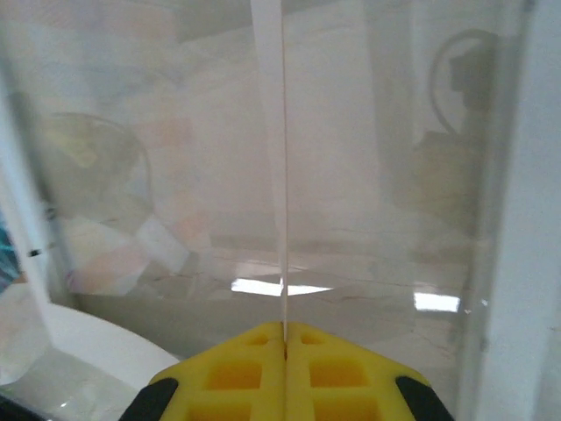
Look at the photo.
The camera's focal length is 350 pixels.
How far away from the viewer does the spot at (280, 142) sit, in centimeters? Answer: around 16.9 cm
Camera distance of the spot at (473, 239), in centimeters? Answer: around 14.4 cm
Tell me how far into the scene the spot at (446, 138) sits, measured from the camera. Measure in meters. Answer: around 0.136 m
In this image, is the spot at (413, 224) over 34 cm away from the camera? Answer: no
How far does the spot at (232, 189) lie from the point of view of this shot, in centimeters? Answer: around 19.2 cm
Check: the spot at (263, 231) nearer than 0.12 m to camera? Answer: no
